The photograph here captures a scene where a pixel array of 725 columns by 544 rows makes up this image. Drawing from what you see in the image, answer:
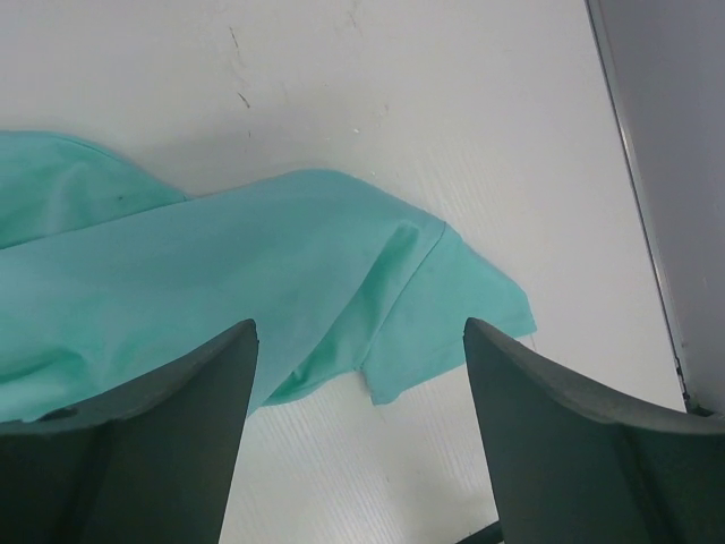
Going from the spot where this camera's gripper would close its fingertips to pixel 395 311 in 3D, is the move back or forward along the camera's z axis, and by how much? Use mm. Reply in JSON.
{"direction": "forward", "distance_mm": 190}

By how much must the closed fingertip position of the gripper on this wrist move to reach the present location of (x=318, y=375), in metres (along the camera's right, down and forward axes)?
(-0.033, 0.057, 0.189)

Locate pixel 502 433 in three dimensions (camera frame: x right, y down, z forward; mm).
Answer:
(35, 39, 112)

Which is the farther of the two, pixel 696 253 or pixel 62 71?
pixel 696 253

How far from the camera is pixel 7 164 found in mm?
283

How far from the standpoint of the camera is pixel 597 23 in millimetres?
368

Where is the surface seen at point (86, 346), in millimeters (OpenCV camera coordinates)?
(-187, 46, 295)

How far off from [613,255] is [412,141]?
21.2 centimetres

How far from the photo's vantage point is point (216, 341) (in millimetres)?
121

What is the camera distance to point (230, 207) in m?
0.294

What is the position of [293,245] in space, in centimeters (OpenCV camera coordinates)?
(-4.6, -2.2, 29.3)

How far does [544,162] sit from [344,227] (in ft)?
0.623

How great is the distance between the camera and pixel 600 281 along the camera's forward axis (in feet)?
1.294

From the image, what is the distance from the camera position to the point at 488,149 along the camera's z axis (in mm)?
356

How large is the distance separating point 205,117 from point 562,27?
0.292 meters

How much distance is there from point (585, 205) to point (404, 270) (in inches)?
7.20

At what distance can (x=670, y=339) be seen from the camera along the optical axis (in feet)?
1.385

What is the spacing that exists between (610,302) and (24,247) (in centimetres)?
45.9

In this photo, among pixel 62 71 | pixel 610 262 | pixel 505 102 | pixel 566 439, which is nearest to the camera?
pixel 566 439

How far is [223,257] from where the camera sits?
29.1 centimetres

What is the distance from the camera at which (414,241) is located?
30.8 cm

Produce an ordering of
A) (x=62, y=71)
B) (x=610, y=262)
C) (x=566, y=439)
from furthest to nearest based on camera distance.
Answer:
(x=610, y=262)
(x=62, y=71)
(x=566, y=439)

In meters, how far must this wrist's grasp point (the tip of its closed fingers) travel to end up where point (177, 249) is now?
0.189

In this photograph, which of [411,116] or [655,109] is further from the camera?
[655,109]

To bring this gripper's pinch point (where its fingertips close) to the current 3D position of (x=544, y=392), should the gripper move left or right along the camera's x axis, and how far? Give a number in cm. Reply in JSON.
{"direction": "right", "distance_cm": 3.7}
